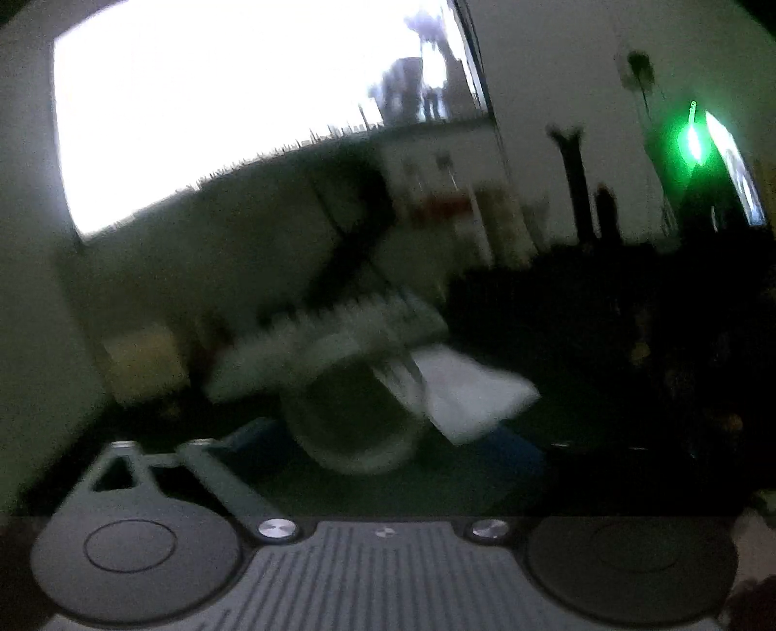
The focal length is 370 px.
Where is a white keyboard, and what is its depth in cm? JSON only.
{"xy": [383, 323], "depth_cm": 50.6}
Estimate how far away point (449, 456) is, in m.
0.26
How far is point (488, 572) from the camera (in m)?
0.05
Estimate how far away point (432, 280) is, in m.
0.76
